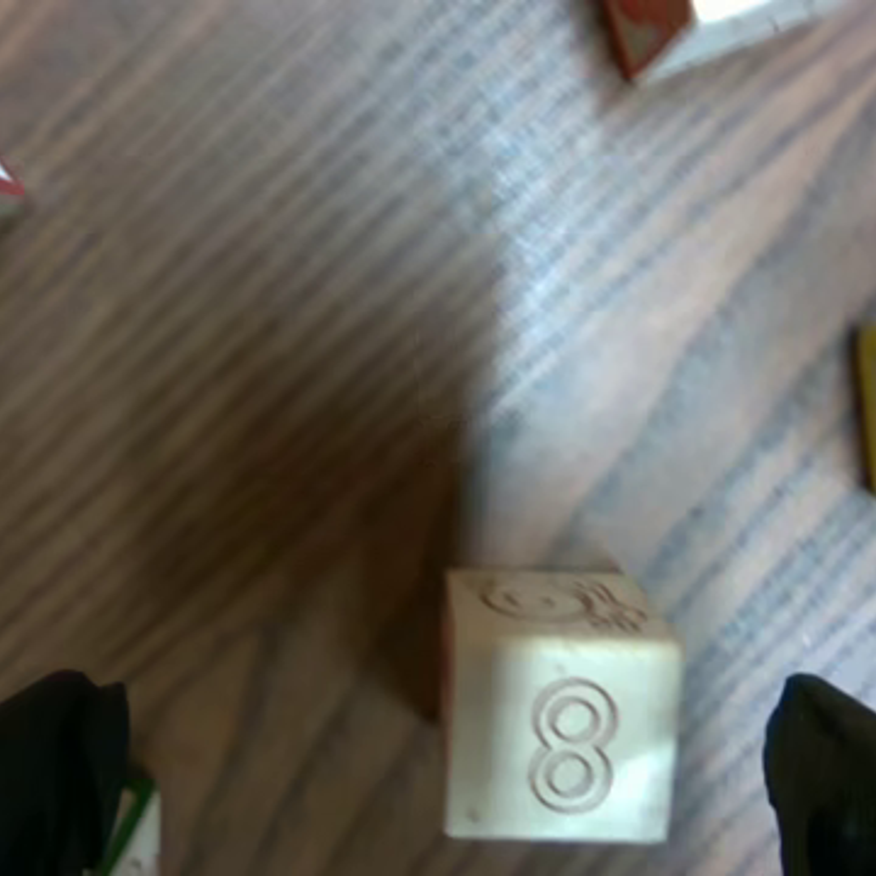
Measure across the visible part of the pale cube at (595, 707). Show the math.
Physical size ≈ 3.1 cm
Opposite edges: (445, 704), (678, 710)
Size in the image = √((678 - 445)² + (710 - 704)²) = 233 px
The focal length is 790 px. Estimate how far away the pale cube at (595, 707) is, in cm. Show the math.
Distance from the camera = focal length · physical size / size in the image = 790 · 3.1 / 233 = 10.5 cm
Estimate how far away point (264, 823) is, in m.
0.141
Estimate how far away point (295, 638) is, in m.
0.135
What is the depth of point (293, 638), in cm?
13.5
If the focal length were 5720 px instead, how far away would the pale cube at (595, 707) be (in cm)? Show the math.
Distance from the camera = focal length · physical size / size in the image = 5720 · 3.1 / 233 = 76.1 cm
